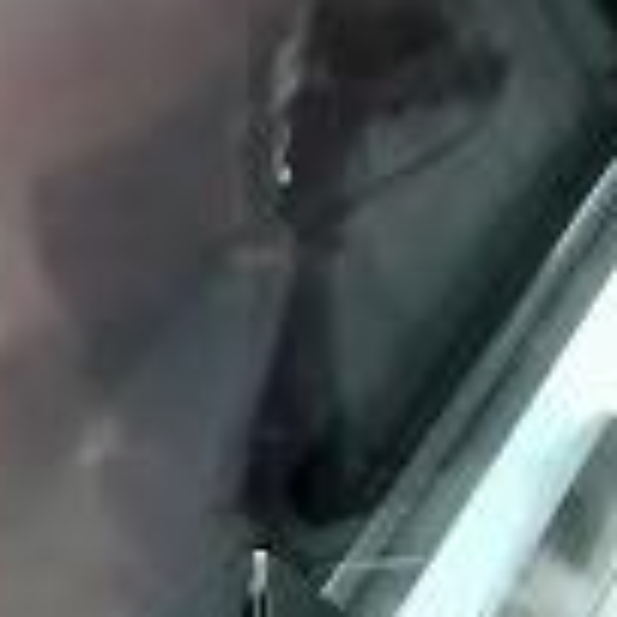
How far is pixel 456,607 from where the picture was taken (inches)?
24.2 inches

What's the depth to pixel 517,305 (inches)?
27.4 inches

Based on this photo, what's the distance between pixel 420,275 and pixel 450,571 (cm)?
13.3 centimeters

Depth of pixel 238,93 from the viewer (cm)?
59.8 centimeters

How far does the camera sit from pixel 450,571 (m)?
0.617 meters

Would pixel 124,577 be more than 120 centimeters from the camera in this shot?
no

